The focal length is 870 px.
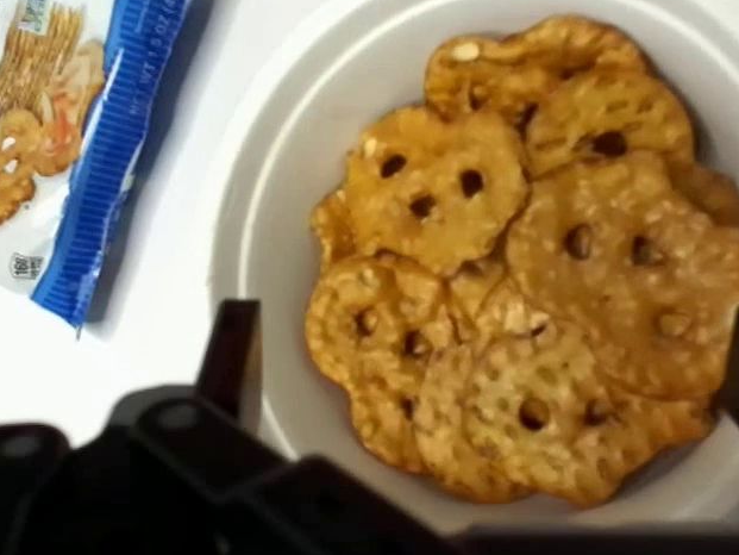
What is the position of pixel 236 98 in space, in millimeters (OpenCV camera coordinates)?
(-48, -64, 307)

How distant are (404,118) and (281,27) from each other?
9.2 centimetres

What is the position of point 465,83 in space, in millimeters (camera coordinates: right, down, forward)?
(25, -51, 227)

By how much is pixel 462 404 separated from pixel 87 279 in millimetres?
169

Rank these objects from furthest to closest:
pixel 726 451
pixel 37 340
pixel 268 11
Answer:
1. pixel 37 340
2. pixel 268 11
3. pixel 726 451

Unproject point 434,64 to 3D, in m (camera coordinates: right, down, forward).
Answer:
(0.017, -0.056, 0.227)

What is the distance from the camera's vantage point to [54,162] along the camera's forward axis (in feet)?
1.02

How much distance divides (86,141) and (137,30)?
4.3cm

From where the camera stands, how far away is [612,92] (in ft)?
0.66

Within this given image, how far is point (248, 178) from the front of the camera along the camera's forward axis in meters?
0.23

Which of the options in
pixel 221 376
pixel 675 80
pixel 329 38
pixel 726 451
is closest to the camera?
pixel 221 376

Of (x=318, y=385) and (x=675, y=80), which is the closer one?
(x=675, y=80)

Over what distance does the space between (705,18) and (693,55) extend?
0.43 inches

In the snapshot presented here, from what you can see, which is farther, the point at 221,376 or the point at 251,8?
the point at 251,8

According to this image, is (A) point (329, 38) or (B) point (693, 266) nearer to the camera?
(B) point (693, 266)

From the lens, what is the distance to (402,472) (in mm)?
226

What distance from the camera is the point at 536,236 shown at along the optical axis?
8.00 inches

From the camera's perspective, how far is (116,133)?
1.013 ft

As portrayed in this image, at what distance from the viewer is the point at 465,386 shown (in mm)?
214

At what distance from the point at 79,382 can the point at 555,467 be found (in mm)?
194

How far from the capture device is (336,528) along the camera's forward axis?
8.9 centimetres

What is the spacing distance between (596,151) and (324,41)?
0.239ft

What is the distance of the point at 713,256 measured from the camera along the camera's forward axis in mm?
189
